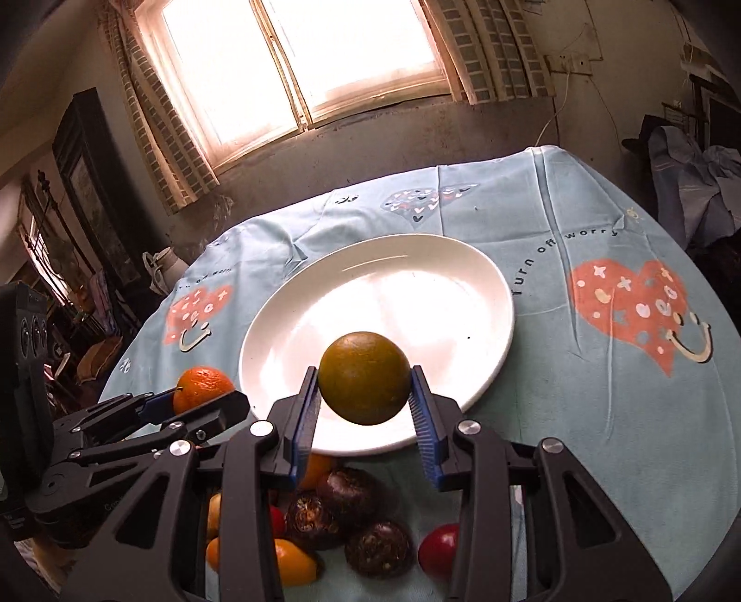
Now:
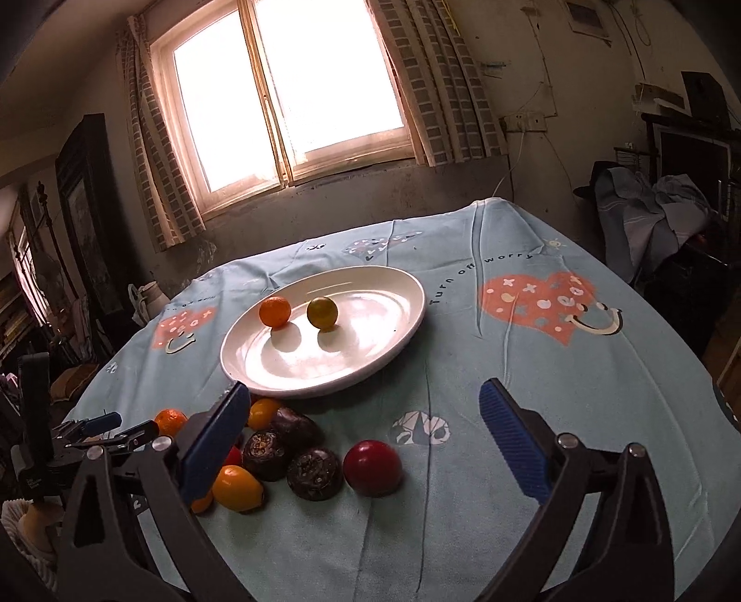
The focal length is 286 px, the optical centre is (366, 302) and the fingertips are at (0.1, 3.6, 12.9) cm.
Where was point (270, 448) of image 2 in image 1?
[321, 523]
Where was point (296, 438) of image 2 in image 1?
[355, 517]
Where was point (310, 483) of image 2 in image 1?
[376, 569]
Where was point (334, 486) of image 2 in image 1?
[403, 567]
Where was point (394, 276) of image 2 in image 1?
[460, 254]
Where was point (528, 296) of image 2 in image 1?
[624, 295]
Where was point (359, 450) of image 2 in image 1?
[440, 539]
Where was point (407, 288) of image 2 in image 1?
[482, 275]
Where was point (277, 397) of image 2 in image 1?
[327, 455]
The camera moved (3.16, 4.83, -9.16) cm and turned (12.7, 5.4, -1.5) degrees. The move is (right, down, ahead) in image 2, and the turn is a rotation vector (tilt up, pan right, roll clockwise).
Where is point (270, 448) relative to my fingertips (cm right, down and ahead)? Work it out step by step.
Match in image 1: (321, 523)
Lens distortion: too large to triangulate
Depth by eye ≈ 19.3 cm
Right of the camera ≈ -7.6 cm
Down from the camera ≈ 11.4 cm
Offset = (right, down, depth) - fingertips = (-7.6, 11.4, 19.3) - (0.1, 3.6, 12.9) = (-7.7, 7.8, 6.4) cm
Is that point where the fingertips would close? no
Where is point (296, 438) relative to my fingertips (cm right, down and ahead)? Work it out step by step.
Match in image 1: (355, 517)
Lens distortion: too large to triangulate
Depth by eye ≈ 19.3 cm
Right of the camera ≈ -5.3 cm
Down from the camera ≈ 10.2 cm
Offset = (right, down, depth) - fingertips = (-5.3, 10.2, 19.3) - (0.1, 3.6, 12.9) = (-5.4, 6.6, 6.4) cm
Is that point where the fingertips would close? no
